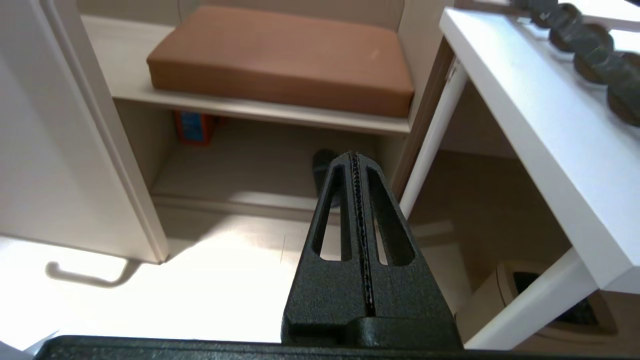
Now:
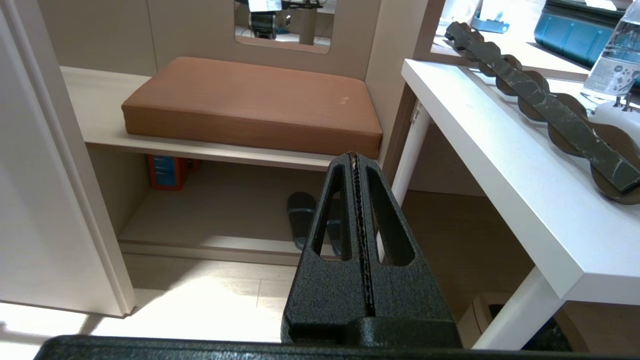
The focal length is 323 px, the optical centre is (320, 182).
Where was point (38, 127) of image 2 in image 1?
[67, 84]
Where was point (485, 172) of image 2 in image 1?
[526, 143]
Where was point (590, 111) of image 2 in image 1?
out of view
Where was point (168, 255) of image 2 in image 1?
[197, 208]
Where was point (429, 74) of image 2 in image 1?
[471, 27]
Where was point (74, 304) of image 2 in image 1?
[115, 250]
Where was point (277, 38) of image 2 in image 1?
out of view
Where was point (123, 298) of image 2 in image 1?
[158, 247]
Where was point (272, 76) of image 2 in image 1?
[299, 27]
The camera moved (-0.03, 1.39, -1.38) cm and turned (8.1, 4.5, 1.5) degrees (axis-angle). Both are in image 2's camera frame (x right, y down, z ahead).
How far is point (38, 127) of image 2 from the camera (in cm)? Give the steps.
Match in image 1: (67, 84)
Lens distortion: small
With the camera's turn undone = (67, 84) rotated by (-8.1, -4.5, -1.5) degrees = (30, 134)
Shift in x = 30 - 38 = -8 px, too small to triangulate
Estimated depth ≈ 53.7 cm
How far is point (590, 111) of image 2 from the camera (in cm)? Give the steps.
Match in image 1: out of view, so can't triangulate
Estimated depth ≈ 39.2 cm
